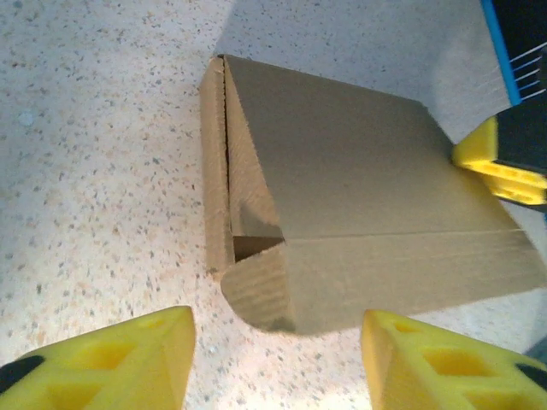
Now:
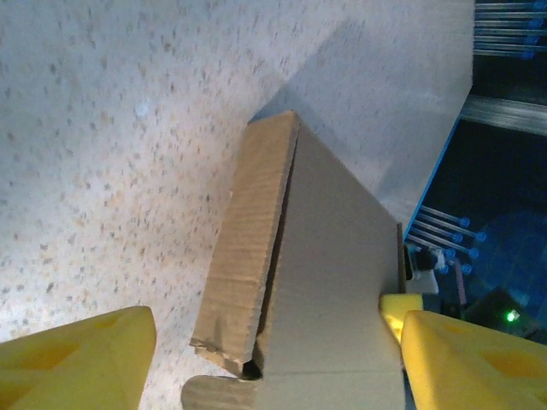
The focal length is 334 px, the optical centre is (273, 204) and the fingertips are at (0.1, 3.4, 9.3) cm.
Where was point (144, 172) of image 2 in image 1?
[65, 164]
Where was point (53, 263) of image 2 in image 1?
[28, 267]
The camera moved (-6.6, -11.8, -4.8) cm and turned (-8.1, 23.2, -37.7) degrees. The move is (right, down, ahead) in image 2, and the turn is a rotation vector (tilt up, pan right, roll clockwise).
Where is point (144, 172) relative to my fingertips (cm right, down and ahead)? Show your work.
Same point in image 1: (65, 164)
Lens distortion: small
Corrected for the turn = (65, 164) rotated by (8.1, -23.2, 37.7) degrees = (-78, -151)
Shift in y = -151 − 172 = -323 px
Pixels from centre = -151 − 204 = -355 px
Depth = (focal length × move down − pixels from centre × move ahead) / shift = (334 × (-11.8) − (-355) × (-4.8)) / (-323) = (-3941.2 − 1704) / (-323) = -5645.2 / (-323) = 17.5 cm
Right of the camera = (x − centre x) × depth / focal length = (144 − 273) × 17.5 / 334 = -6.8 cm
Down from the camera = (y − centre y) × depth / focal length = (172 − 204) × 17.5 / 334 = -1.7 cm
Offset = (right, down, depth) − fingertips = (-6.8, -1.7, 17.5) − (0.1, 3.4, 9.3) = (-6.9, -5.1, 8.2) cm
Between the fingers? no
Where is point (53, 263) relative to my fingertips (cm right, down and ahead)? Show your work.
Same point in image 1: (28, 267)
Lens distortion: small
Corrected for the turn = (28, 267) rotated by (8.1, -23.2, 37.7) degrees = (-252, -80)
Shift in y = -80 − 263 = -343 px
Pixels from centre = -80 − 204 = -284 px
Depth = (focal length × move down − pixels from centre × move ahead) / shift = (334 × (-11.8) − (-284) × (-4.8)) / (-343) = (-3941.2 − 1363.2) / (-343) = -5304.4 / (-343) = 15.5 cm
Right of the camera ≈ -10.4 cm
Down from the camera ≈ 2.8 cm
Offset = (right, down, depth) − fingertips = (-10.4, 2.8, 15.5) − (0.1, 3.4, 9.3) = (-10.5, -0.6, 6.2) cm
Between the fingers? no
